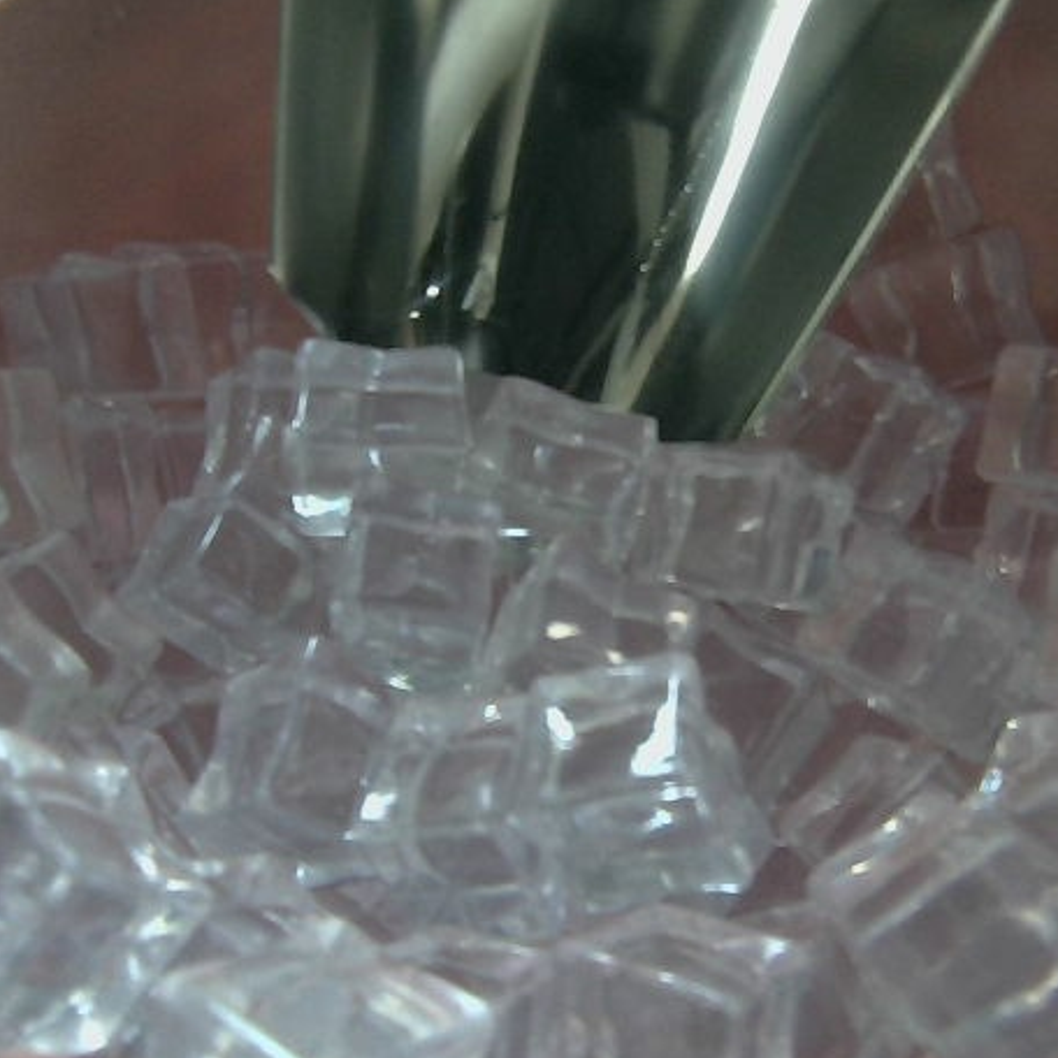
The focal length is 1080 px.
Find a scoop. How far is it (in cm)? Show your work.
Location: (599, 165)
Edge pixels: (274, 198), (892, 198)
Apparent span = 892 - 274 = 618 px
Actual span ≈ 8.9 cm
Depth = focal length × actual span / apparent span = 1080 × 8.9 / 618 = 15.6 cm
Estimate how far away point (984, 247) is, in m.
0.187
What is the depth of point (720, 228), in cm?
14.7
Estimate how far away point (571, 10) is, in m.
0.141
